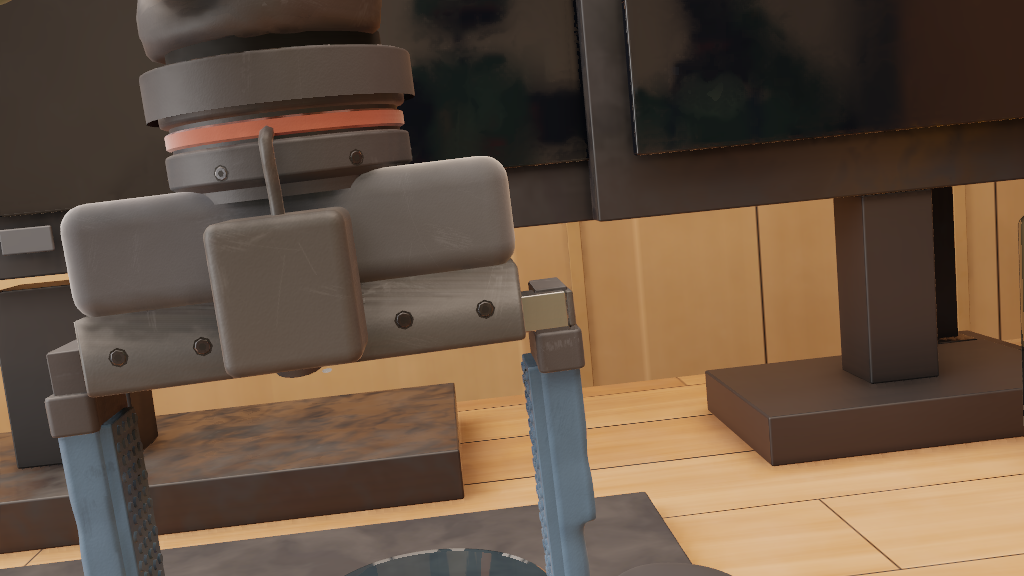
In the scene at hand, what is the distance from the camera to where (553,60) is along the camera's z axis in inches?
30.18

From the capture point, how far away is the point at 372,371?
5.465ft

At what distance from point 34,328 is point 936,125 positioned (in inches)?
29.42

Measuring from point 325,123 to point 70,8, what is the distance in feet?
2.01

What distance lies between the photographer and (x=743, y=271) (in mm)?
1695

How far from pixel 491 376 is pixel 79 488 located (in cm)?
143.7

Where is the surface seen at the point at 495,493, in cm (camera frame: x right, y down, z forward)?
(-1.3, 16.0, 74.1)

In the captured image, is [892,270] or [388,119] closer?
[388,119]

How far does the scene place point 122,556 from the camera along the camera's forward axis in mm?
256

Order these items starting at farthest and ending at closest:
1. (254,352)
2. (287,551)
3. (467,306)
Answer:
(287,551), (467,306), (254,352)

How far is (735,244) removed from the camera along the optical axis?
1688 millimetres

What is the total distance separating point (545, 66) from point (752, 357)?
1077 millimetres

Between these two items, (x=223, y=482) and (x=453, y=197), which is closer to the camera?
(x=453, y=197)

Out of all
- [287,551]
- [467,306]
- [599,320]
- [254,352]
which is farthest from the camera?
[599,320]

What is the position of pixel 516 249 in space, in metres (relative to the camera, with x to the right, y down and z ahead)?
(0.008, -0.067, 1.659)

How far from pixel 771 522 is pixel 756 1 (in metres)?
0.39

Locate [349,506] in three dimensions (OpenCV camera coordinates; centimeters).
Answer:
(-12.5, 16.7, 72.8)

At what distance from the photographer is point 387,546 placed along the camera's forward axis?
24.58 inches

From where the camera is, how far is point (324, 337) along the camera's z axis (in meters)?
0.22

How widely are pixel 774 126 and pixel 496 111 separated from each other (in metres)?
0.22

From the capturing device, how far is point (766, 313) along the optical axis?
5.603ft

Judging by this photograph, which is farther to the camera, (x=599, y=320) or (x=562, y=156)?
(x=599, y=320)

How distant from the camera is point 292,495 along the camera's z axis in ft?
2.37
